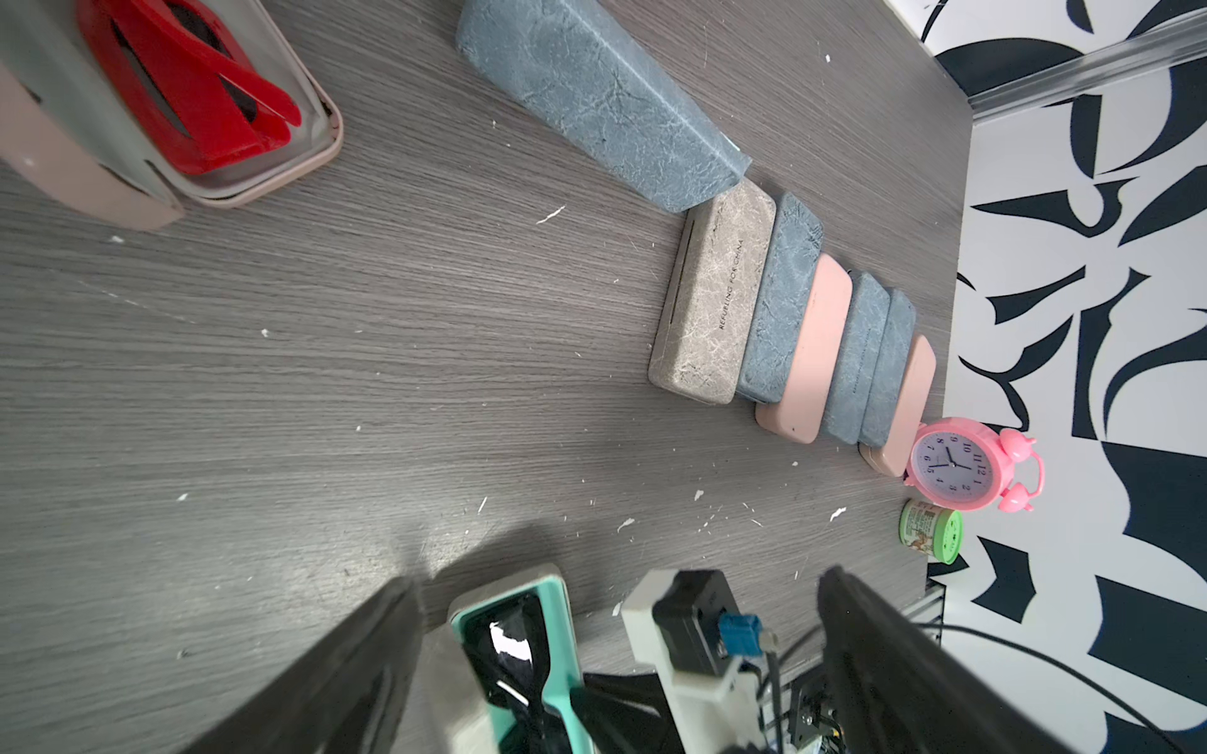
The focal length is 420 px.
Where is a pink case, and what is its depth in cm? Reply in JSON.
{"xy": [789, 417], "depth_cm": 37.5}
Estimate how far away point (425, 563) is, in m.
0.238
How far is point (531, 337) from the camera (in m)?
0.265
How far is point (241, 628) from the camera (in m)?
0.195
